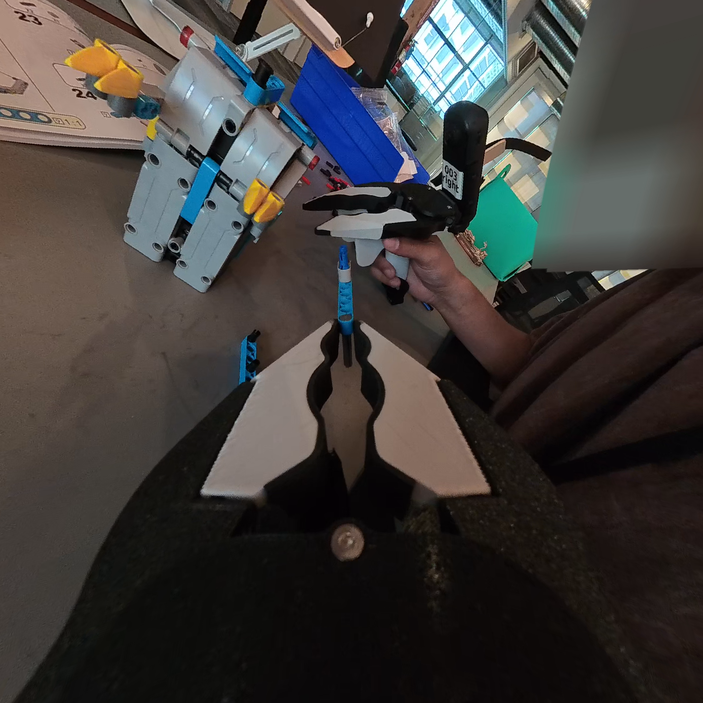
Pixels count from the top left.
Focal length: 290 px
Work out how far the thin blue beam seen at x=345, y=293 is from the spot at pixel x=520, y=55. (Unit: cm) about 734.7 centimetres
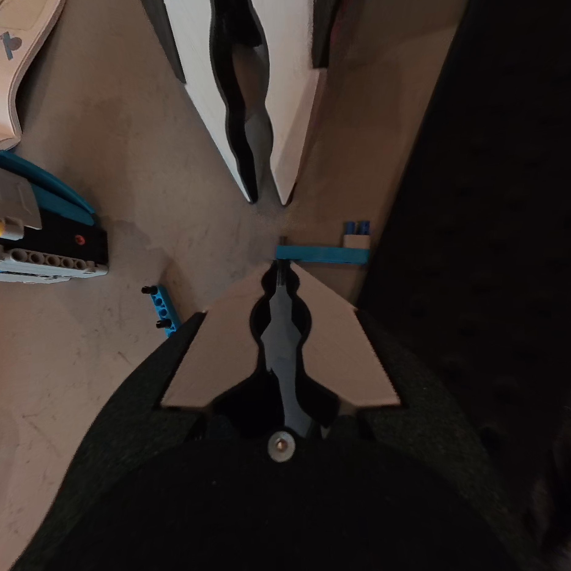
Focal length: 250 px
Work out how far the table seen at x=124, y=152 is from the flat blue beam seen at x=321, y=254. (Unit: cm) about 16.8 centimetres
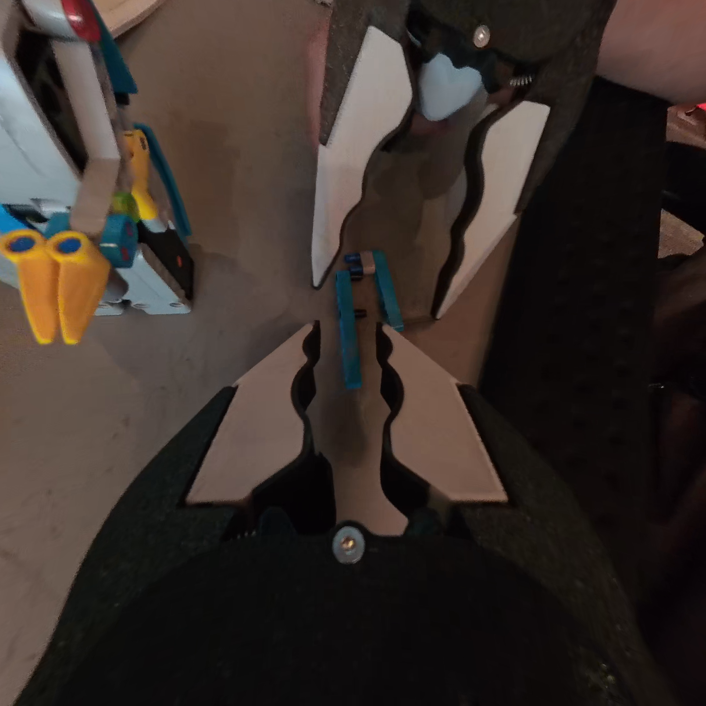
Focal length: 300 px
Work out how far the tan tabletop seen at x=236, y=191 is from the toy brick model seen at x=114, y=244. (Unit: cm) about 13.7 centimetres
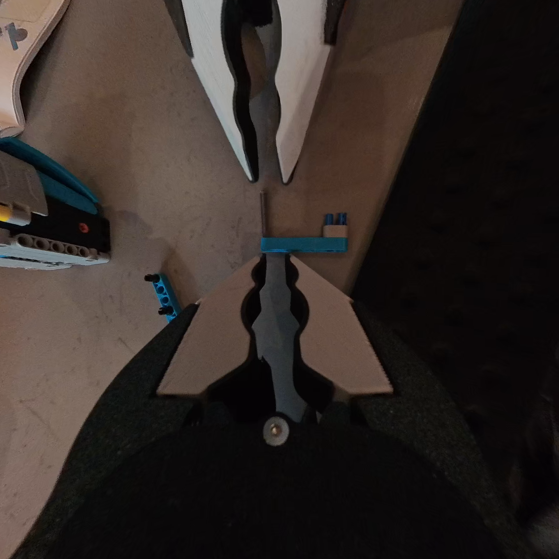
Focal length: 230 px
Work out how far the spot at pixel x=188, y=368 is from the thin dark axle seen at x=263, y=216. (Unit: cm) about 11.2 centimetres
